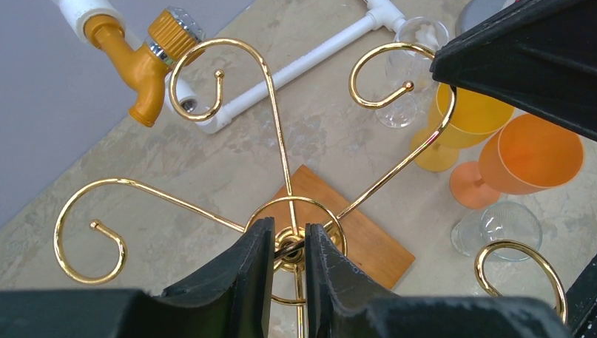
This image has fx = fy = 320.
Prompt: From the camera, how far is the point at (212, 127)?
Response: Approx. 52.3 cm

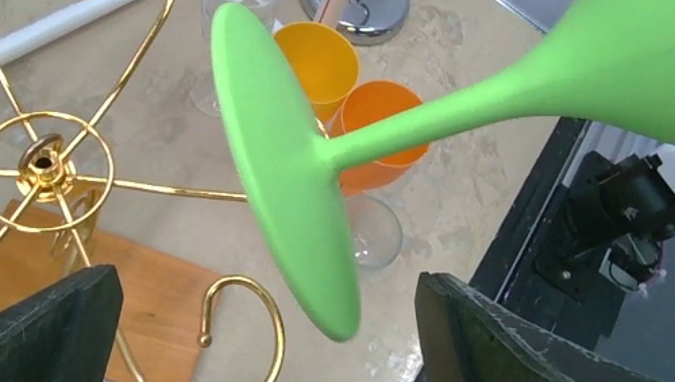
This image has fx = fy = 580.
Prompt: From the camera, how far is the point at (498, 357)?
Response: Approx. 9.2 cm

